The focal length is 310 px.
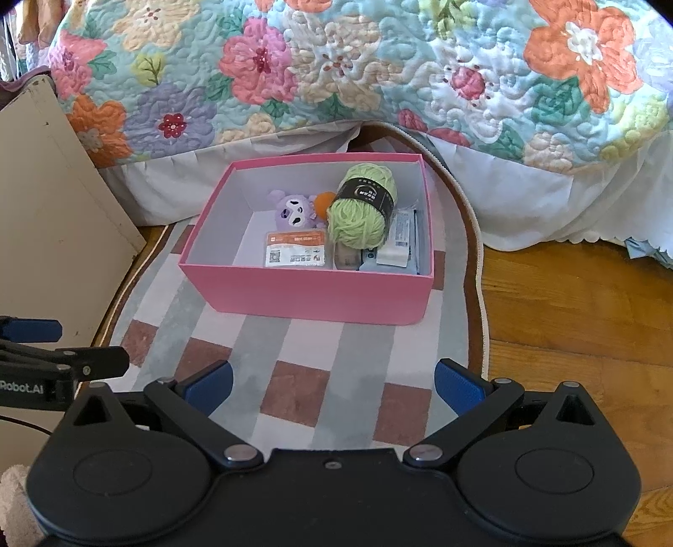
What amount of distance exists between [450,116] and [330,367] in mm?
329

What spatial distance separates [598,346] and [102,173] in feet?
2.876

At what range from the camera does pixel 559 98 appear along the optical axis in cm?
20.8

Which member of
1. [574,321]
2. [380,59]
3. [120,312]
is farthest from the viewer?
[120,312]

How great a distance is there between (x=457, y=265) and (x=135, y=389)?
0.482 meters

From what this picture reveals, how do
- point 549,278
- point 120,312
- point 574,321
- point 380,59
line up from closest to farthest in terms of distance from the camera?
1. point 380,59
2. point 574,321
3. point 549,278
4. point 120,312

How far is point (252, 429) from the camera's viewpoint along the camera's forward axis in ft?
1.066

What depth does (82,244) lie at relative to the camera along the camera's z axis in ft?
1.223

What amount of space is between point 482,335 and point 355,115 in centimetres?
34.1

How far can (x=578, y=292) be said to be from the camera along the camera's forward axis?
0.369 metres

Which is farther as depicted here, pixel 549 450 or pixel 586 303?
pixel 586 303

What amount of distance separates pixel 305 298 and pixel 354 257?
3.90 inches

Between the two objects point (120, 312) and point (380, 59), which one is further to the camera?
point (120, 312)

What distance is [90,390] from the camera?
0.228ft

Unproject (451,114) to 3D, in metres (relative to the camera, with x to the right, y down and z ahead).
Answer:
(0.140, -0.208, 0.305)

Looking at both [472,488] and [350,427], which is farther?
[350,427]

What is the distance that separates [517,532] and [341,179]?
447 millimetres

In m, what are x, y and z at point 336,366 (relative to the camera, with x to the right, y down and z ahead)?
(0.005, 0.085, 0.358)

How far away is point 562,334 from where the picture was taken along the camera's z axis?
34.1cm

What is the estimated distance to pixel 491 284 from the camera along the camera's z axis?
39.6 centimetres

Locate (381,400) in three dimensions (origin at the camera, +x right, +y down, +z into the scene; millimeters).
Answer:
(54, 119, 330)

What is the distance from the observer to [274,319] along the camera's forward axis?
399mm

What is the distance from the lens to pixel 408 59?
265 millimetres
